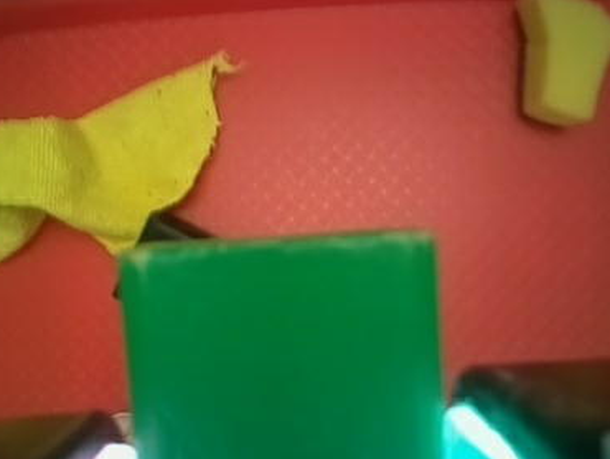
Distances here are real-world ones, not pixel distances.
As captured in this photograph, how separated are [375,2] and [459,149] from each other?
8.5cm

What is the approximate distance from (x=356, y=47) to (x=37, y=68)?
166mm

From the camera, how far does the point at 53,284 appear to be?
0.275 metres

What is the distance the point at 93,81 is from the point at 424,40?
0.170 meters

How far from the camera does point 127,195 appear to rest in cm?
26.1

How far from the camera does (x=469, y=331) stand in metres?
0.272

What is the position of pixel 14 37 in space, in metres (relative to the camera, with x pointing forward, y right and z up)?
(0.279, -0.153, 0.101)

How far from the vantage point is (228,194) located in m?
0.276

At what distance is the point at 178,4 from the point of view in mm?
273

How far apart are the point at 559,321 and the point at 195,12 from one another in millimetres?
242

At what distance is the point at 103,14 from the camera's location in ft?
0.899

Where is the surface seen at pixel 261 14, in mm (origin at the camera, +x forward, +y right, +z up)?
(279, -22, 109)

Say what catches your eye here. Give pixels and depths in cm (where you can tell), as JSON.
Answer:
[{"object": "red tray", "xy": [337, 169], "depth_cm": 27.6}, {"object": "green block", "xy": [279, 416]}]

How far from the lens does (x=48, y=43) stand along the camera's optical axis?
27.9 cm

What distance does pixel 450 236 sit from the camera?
274mm
